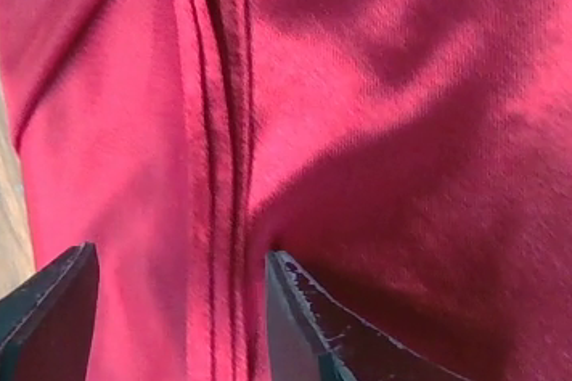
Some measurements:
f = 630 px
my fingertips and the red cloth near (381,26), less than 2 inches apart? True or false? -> False
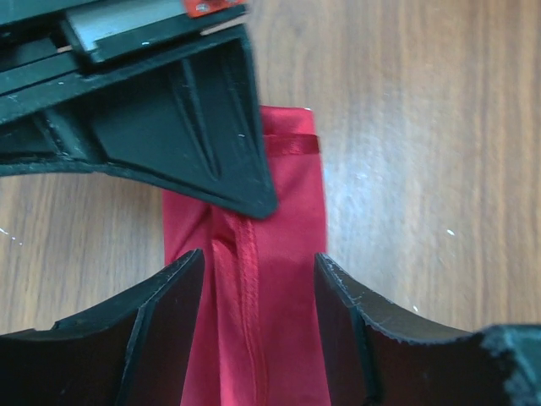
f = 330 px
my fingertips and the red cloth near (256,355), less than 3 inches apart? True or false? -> True
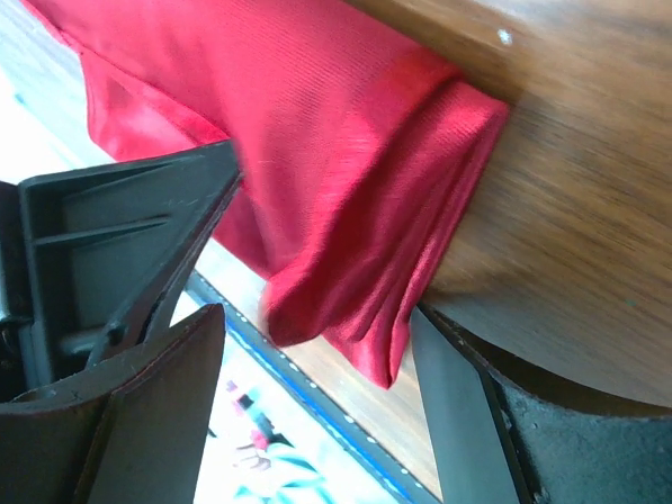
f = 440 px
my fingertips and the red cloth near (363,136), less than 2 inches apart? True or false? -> False
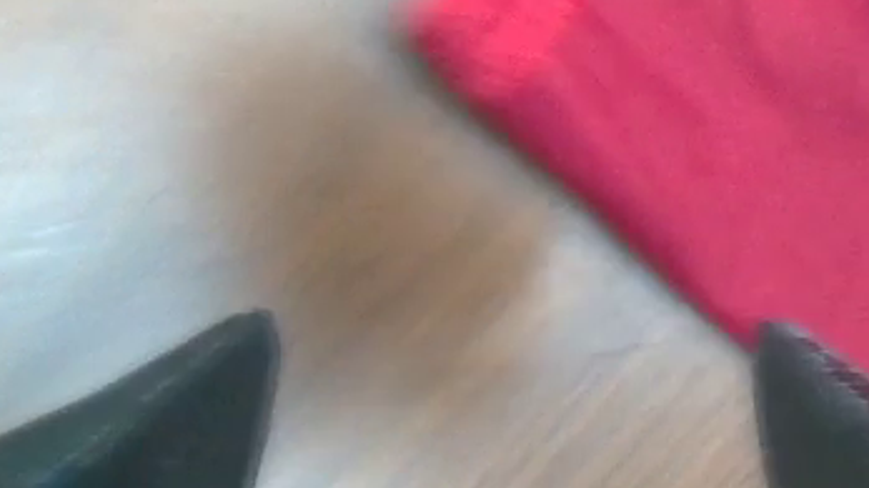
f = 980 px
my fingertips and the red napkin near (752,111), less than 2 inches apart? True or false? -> False
